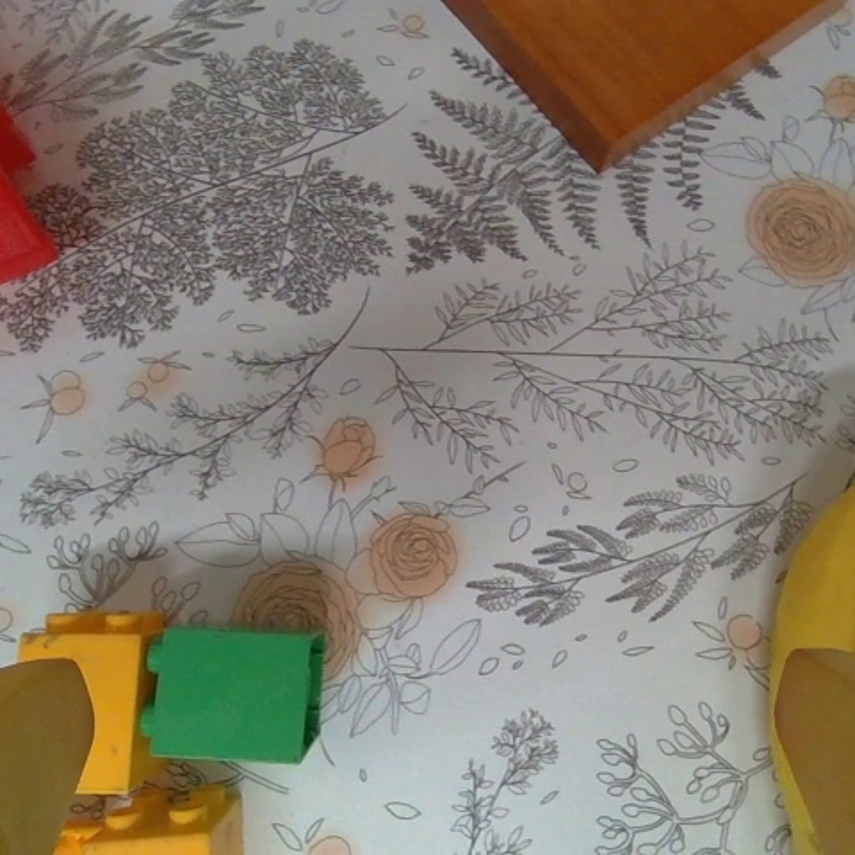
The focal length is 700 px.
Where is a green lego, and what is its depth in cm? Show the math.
Position in the image: (237, 690)
Endpoints: (229, 759), (235, 629)
Apparent span = √((235 − 229)² + (759 − 629)²) = 130 px
Physical span ≈ 3.2 cm
Depth = focal length × physical span / apparent span = 700 × 3.2 / 130 = 17.2 cm
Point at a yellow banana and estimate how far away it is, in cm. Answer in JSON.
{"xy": [839, 578], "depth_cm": 18.6}
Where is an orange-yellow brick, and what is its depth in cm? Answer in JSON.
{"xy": [107, 645], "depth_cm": 17.9}
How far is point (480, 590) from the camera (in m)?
0.213
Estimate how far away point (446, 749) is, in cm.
20.3
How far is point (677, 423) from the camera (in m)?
0.225
